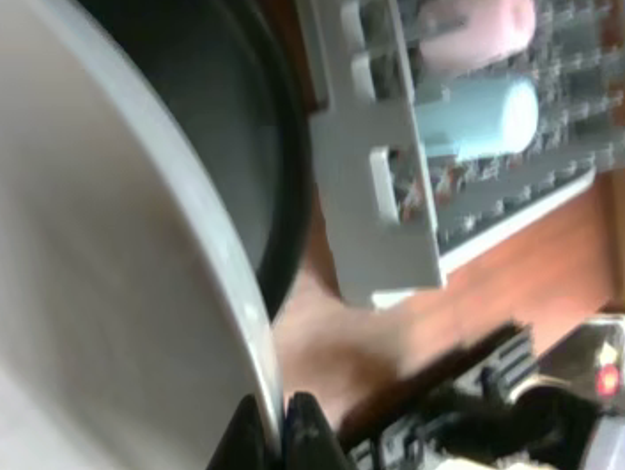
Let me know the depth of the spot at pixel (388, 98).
The depth of the spot at pixel (388, 98) is 42.7 cm.

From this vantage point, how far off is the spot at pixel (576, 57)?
As far as I can tell, the spot at pixel (576, 57) is 74.9 cm from the camera.

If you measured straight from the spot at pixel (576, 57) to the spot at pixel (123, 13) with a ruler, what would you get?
Between the spot at pixel (576, 57) and the spot at pixel (123, 13), the distance is 60.9 cm.

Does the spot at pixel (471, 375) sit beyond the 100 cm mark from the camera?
No.

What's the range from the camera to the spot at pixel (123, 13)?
The spot at pixel (123, 13) sits 36.1 cm from the camera.

